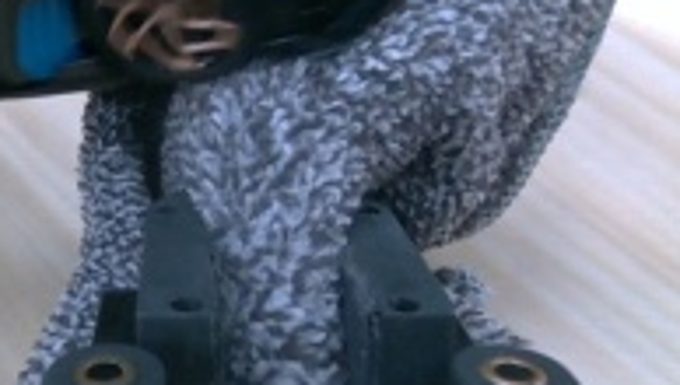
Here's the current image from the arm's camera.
From where the picture was taken, the bronze-spoked wheel at (162, 12) is about 94 mm away.
The grey knitted cloth at (271, 215) is at a depth of 87 mm.
The distance of the grey knitted cloth at (271, 215) from the bronze-spoked wheel at (162, 12) is about 30 mm.
The spot at (545, 8) is at a depth of 97 mm.
Comparing the spot at (636, 110) with the spot at (383, 267), the nearer to the camera is the spot at (383, 267).
Looking at the spot at (166, 211) and the spot at (8, 365), the camera sits closer to the spot at (166, 211).
